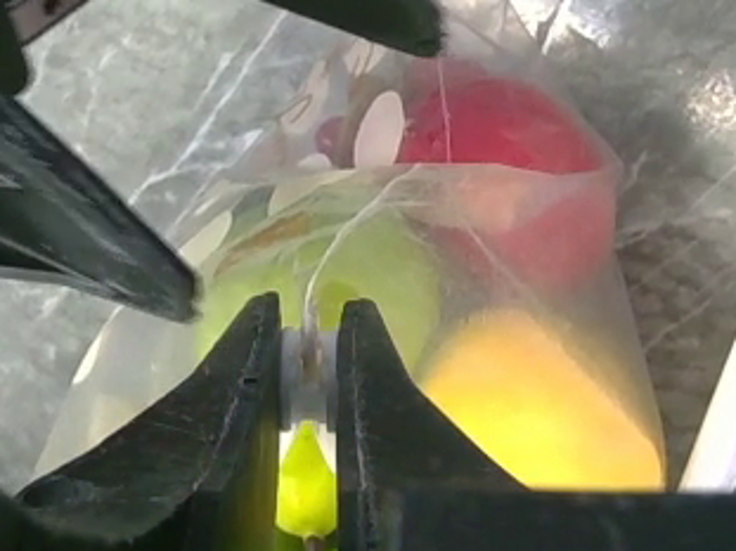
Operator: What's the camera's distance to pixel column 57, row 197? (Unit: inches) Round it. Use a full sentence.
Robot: Pixel column 57, row 197 is at a depth of 6 inches.
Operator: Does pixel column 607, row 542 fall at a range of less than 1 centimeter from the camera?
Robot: No.
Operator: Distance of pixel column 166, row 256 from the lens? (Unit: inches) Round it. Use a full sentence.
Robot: Pixel column 166, row 256 appears at a camera distance of 6 inches.
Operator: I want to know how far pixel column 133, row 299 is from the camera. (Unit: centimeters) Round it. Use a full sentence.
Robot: The range from the camera to pixel column 133, row 299 is 17 centimeters.
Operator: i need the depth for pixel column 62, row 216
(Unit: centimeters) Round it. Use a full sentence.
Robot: Pixel column 62, row 216 has a depth from the camera of 16 centimeters.
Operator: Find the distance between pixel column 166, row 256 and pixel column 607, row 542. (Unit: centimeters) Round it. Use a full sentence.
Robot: Measured in 3D, the distance from pixel column 166, row 256 to pixel column 607, row 542 is 14 centimeters.
